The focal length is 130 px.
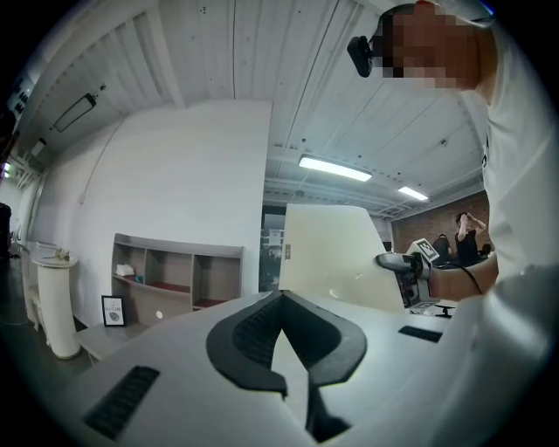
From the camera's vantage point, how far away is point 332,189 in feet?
9.302

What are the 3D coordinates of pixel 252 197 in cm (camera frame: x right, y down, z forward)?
(-18.2, -16.9, 87.1)

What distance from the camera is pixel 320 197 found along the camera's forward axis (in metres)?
3.671

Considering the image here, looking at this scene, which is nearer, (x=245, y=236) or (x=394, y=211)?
(x=245, y=236)

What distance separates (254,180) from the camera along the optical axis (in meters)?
0.907

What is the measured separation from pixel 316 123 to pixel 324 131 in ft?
0.585

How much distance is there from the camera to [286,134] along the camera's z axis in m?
1.659

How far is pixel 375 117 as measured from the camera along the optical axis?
1.186 meters

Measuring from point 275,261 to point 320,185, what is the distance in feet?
7.341

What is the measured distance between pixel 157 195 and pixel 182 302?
2.484 ft

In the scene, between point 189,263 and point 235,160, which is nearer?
point 189,263

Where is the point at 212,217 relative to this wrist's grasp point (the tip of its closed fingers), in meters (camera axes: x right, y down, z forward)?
(-0.436, -0.085, 0.678)

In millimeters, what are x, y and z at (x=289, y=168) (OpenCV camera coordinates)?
(188, -1047, 2448)

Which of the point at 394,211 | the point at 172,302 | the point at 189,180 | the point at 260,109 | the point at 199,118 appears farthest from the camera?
the point at 394,211

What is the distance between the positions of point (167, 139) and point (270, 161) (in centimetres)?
168.5

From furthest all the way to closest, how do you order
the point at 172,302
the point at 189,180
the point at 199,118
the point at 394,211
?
the point at 394,211, the point at 199,118, the point at 189,180, the point at 172,302

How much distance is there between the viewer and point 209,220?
2.555 ft

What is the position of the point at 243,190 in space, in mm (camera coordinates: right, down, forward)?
(-250, -220, 872)

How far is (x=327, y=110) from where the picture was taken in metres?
1.244

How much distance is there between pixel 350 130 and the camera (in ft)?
4.820

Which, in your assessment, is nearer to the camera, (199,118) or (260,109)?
(199,118)

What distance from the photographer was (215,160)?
891mm

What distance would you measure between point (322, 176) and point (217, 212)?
242.6 cm

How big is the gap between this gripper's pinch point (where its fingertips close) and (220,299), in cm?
80.5

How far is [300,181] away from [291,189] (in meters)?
0.445

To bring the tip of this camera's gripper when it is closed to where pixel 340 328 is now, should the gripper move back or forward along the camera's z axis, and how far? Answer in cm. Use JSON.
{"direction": "back", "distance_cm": 5.6}

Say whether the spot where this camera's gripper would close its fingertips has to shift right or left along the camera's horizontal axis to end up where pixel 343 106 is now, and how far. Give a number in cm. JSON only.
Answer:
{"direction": "right", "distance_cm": 73.6}
